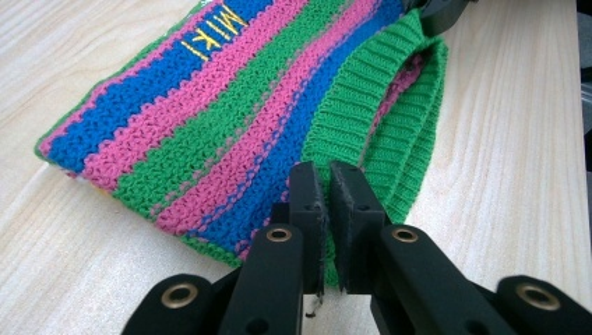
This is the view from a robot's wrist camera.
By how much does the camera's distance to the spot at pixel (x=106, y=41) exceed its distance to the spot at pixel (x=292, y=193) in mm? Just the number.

77

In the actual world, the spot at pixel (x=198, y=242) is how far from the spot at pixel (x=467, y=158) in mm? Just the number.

129

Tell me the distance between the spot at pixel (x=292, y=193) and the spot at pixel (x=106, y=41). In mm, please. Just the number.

146

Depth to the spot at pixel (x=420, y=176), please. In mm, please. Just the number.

115

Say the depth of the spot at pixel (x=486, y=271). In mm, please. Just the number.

124

